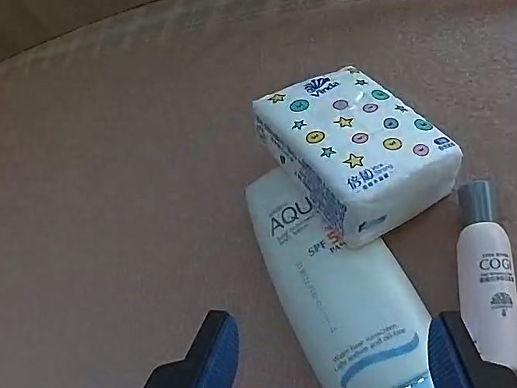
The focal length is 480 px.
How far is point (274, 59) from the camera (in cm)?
25.9
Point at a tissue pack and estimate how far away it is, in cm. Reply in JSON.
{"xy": [356, 148], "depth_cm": 16.9}
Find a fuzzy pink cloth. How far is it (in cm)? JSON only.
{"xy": [94, 203], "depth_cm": 28.1}
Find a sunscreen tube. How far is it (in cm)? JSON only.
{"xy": [345, 321], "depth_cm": 15.9}
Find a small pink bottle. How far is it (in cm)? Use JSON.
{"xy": [488, 281], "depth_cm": 15.3}
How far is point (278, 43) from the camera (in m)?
0.263
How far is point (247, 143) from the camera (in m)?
0.244
